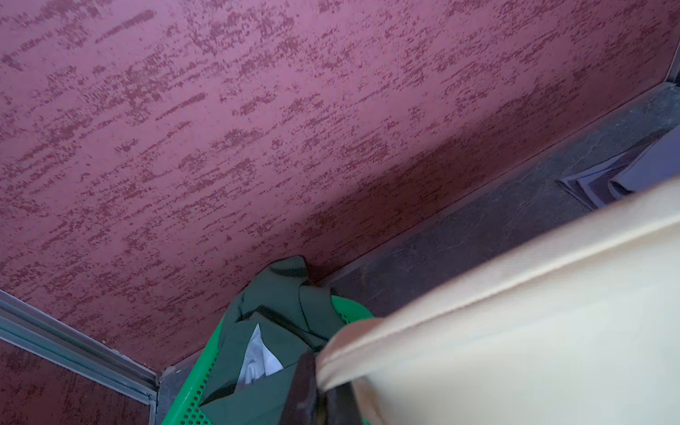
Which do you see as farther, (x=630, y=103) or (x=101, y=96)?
(x=630, y=103)

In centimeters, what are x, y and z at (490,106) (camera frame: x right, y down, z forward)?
(24.7, -16.7, 51.8)

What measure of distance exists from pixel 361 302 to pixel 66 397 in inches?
18.72

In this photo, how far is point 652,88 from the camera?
658 millimetres

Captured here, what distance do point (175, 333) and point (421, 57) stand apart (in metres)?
0.602

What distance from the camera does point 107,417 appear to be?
50.2cm

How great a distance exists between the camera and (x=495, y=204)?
1.903 ft

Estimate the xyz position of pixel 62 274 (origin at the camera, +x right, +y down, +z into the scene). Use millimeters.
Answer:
(-394, 81, 413)

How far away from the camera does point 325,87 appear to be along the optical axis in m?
0.393

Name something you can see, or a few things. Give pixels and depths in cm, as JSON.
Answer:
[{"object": "folded lavender-grey skirt", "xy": [664, 161], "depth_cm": 48.5}, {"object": "dark green skirt", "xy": [265, 395], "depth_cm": 41.8}]

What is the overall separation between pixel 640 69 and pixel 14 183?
3.322 ft

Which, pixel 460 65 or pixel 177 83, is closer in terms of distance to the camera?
pixel 177 83

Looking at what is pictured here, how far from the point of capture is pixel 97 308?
0.469 metres

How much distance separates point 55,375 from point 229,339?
0.271 meters

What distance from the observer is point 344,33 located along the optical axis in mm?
363

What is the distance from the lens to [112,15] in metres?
0.273

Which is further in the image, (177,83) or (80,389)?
(80,389)

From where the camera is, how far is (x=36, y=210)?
351mm
